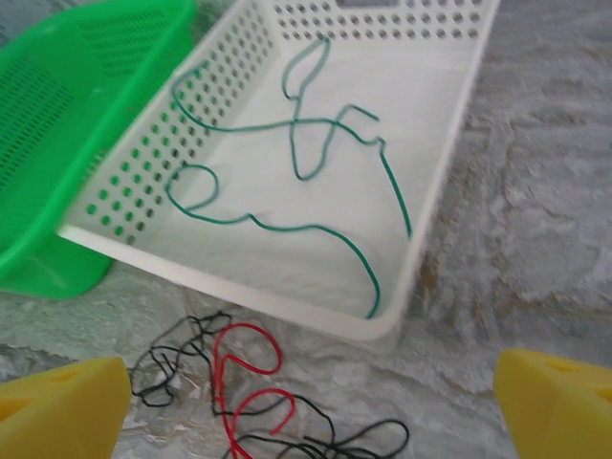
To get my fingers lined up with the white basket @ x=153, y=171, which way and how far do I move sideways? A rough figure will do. 14 centimeters left
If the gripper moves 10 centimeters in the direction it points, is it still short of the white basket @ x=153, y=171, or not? Yep
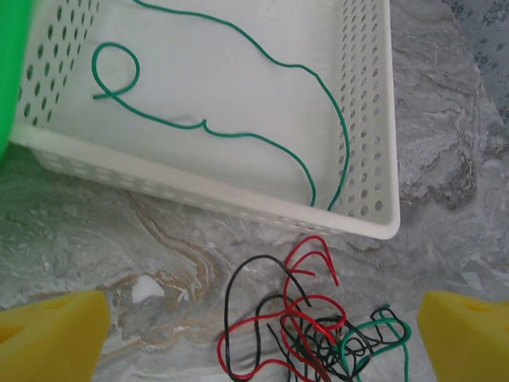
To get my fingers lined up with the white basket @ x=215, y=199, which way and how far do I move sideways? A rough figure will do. 3 centimeters left
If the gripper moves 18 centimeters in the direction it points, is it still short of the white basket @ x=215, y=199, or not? Nope
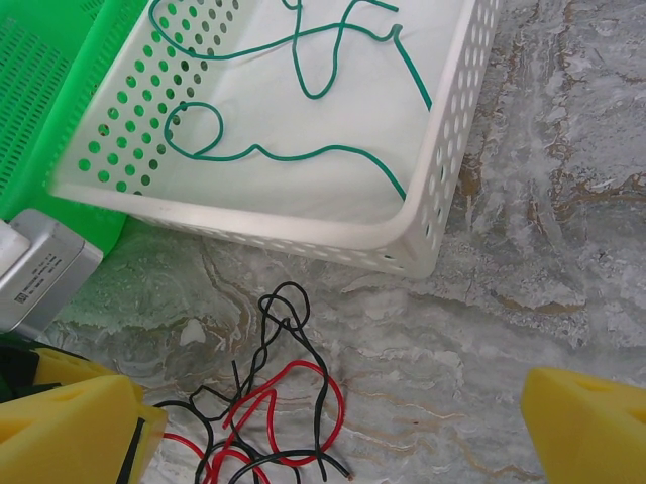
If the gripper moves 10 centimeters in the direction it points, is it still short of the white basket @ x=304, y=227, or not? Nope
